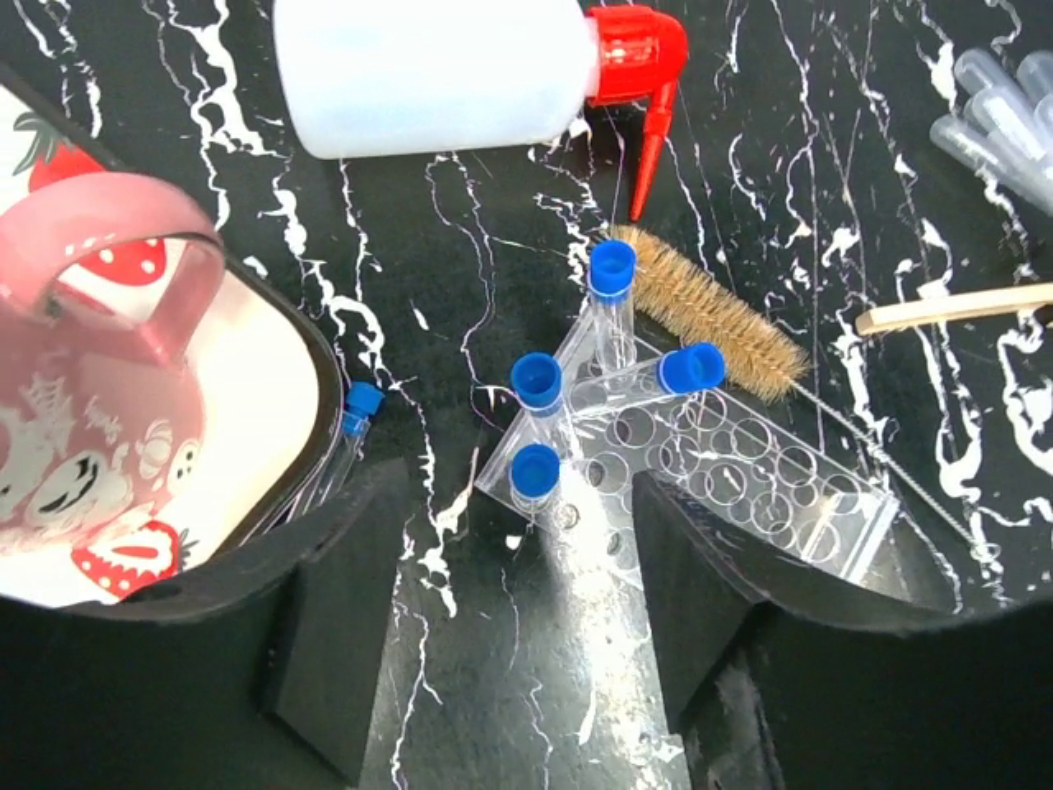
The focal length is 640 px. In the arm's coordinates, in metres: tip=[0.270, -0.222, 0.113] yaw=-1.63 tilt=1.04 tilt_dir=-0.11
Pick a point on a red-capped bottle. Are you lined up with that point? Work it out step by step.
Red-capped bottle: at (431, 74)
Spot straight below the gripper: (516, 486)
Offset right in the picture: about -0.029 m
Offset up in the picture: about 0.143 m
Picture right, in the arm's axes = (cos(yaw), sin(yaw)) = (cos(-1.63), sin(-1.63)) = (-0.059, -0.998)
Picture up, in the arm's axes = (-sin(yaw), cos(yaw)) = (0.998, -0.059)
Move = offset right * picture right + offset up * picture up = -0.029 * (-0.059, -0.998) + 0.143 * (0.998, -0.059) = (0.144, 0.021) m
Goal = tip + move = (0.270, -0.222) + (0.144, 0.021) = (0.414, -0.201) m
Distance to move = sqrt(0.144^2 + 0.021^2) = 0.146 m
Lined up (within 0.02 m)? 0.146 >= 0.02, so no
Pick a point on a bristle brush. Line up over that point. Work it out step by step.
Bristle brush: at (708, 306)
Spot straight below the gripper: (516, 486)
Offset right in the picture: about 0.079 m
Offset up in the picture: about 0.074 m
Picture right, in the arm's axes = (cos(yaw), sin(yaw)) = (cos(-1.63), sin(-1.63)) = (-0.059, -0.998)
Picture up, in the arm's axes = (-sin(yaw), cos(yaw)) = (0.998, -0.059)
Move = offset right * picture right + offset up * picture up = 0.079 * (-0.059, -0.998) + 0.074 * (0.998, -0.059) = (0.069, -0.083) m
Goal = tip + move = (0.270, -0.222) + (0.069, -0.083) = (0.339, -0.305) m
Distance to move = sqrt(0.069^2 + (-0.083)^2) = 0.108 m
Lined up already (within 0.02 m)? 0.108 >= 0.02, so no
